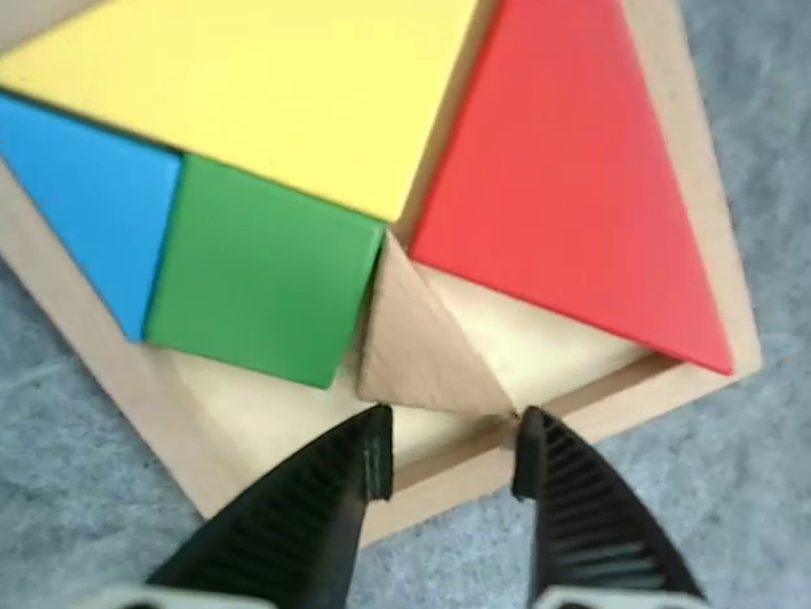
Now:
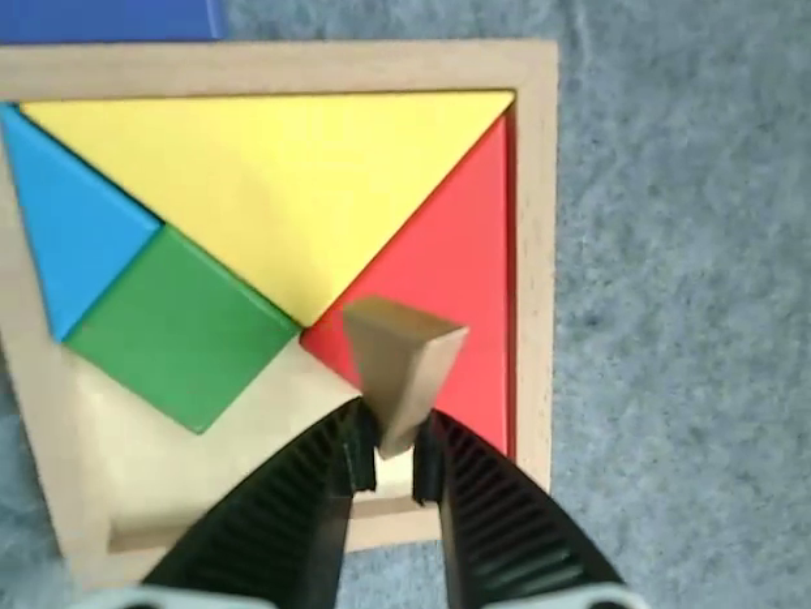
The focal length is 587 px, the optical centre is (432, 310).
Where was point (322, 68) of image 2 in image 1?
out of view
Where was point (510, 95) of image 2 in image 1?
out of view
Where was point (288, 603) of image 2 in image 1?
on the gripper
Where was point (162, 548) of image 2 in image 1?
hidden
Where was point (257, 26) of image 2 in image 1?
out of view
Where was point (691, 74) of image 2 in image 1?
out of view
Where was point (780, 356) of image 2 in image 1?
out of view
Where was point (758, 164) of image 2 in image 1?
out of view
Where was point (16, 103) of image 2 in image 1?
out of view
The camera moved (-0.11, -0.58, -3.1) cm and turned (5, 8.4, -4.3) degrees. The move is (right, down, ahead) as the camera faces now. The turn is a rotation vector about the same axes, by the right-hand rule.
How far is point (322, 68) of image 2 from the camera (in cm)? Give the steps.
In image 1: out of view, so can't triangulate
Depth: about 11.7 cm
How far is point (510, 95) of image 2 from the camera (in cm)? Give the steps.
In image 1: out of view, so can't triangulate
Depth: about 12.7 cm
